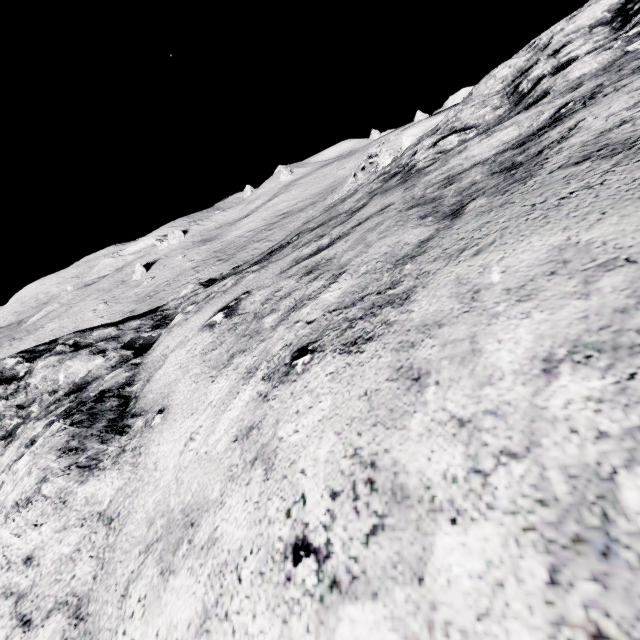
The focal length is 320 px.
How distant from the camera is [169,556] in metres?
2.13

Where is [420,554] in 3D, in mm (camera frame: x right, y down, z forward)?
(385, 898, 1226)

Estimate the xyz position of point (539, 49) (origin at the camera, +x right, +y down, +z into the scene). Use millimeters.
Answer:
(4727, -5825, 6891)

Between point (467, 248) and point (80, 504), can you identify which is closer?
point (467, 248)

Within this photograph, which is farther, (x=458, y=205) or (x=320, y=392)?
(x=458, y=205)

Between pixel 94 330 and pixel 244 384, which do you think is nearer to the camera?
pixel 244 384

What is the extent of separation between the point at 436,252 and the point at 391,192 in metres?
3.50

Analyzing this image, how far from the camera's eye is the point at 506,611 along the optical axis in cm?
101

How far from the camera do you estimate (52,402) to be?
5492 millimetres

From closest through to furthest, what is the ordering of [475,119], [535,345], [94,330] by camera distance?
[535,345] → [475,119] → [94,330]

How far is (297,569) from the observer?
1.50 m

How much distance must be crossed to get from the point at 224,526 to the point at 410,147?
9.15 m

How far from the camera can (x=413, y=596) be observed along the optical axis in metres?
1.17

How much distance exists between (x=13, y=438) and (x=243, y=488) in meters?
5.26

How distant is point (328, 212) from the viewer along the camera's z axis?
852cm

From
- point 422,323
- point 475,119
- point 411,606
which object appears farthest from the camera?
point 475,119

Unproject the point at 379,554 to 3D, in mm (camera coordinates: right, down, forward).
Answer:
(242, 954, 1302)

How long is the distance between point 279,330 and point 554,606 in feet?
8.40

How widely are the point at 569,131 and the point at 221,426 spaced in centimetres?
410

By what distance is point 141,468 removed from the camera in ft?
9.97

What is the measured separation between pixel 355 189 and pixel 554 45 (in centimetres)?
499

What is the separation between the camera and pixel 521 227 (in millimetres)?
2051

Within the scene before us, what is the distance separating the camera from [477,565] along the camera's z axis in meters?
1.11
